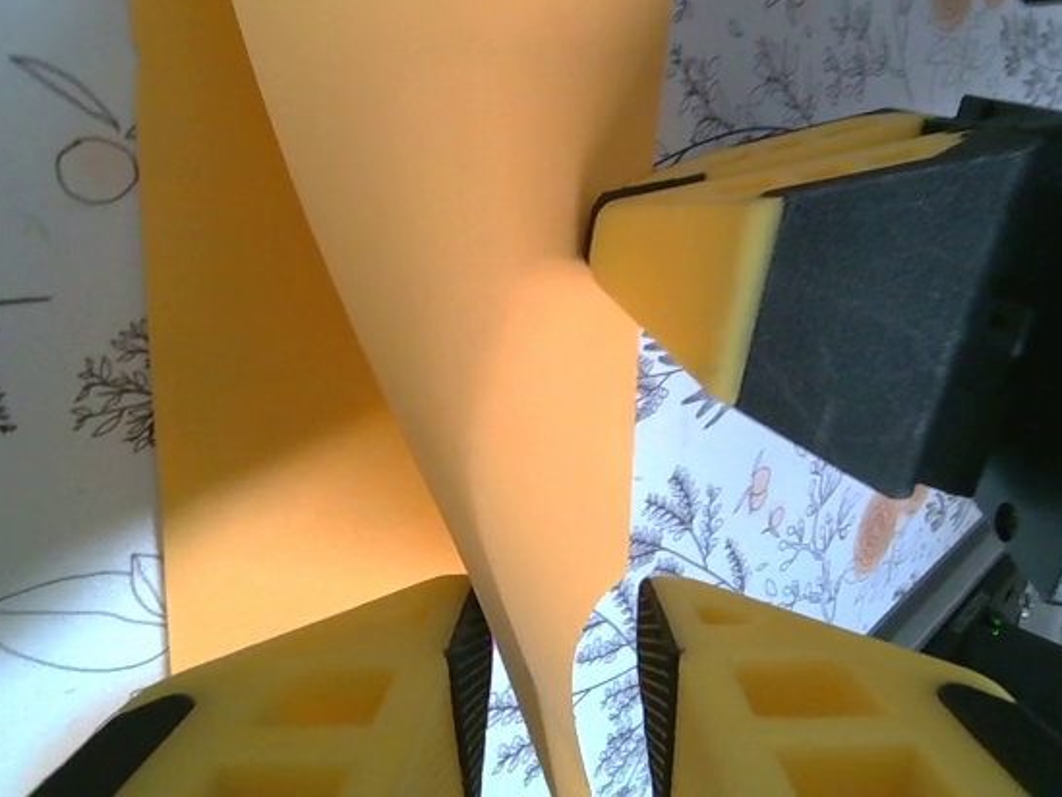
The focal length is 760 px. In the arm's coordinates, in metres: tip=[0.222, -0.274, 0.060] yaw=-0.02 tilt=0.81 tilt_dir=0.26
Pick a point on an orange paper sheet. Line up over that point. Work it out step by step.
Orange paper sheet: pixel (455, 28)
Where the gripper would land: (405, 517)
Error right in the picture: about 0.010 m
Error up in the picture: about 0.072 m
Picture right, in the arm's axes = (cos(yaw), sin(yaw)) = (cos(-0.02), sin(-0.02)) = (1.000, -0.020)
Picture up, in the arm's axes = (-sin(yaw), cos(yaw)) = (0.020, 1.000)
Move = error right * picture right + error up * picture up = 0.010 * (1.000, -0.020) + 0.072 * (0.020, 1.000) = (0.011, 0.072) m
Target = tip + move = (0.222, -0.274) + (0.011, 0.072) = (0.233, -0.202) m
Distance to move = sqrt(0.011^2 + 0.072^2) = 0.073 m
Already lined up (within 0.02 m)? 0.073 >= 0.02, so no
